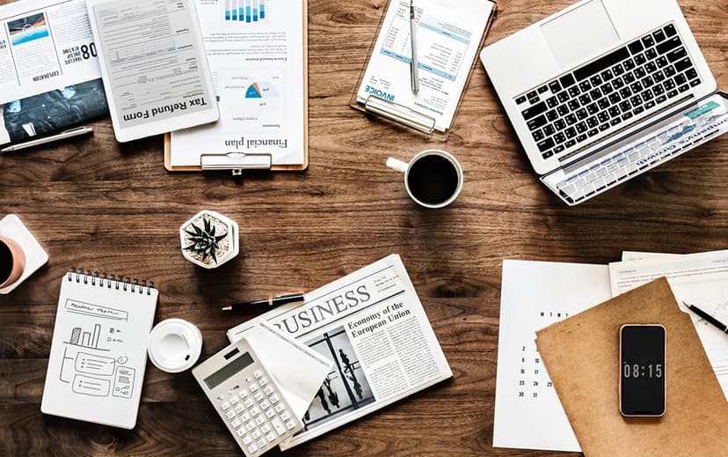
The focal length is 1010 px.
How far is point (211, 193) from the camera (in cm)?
161.4
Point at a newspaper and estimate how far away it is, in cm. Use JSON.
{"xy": [361, 344], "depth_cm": 161.2}
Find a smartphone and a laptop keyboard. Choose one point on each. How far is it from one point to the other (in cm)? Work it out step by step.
Smartphone: at (642, 370), depth ~ 157.3 cm
Laptop keyboard: at (608, 92), depth ~ 153.6 cm
Offset across the image ~ 43.1 cm
Depth offset = 157.3 - 153.6 = 3.7 cm
Total distance = sqrt(offset across the image**2 + depth offset**2) = sqrt(43.1**2 + 3.7**2) = 43.3 cm
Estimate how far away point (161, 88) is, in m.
1.605
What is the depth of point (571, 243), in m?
1.594
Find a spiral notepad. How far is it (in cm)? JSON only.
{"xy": [98, 348], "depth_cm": 161.6}
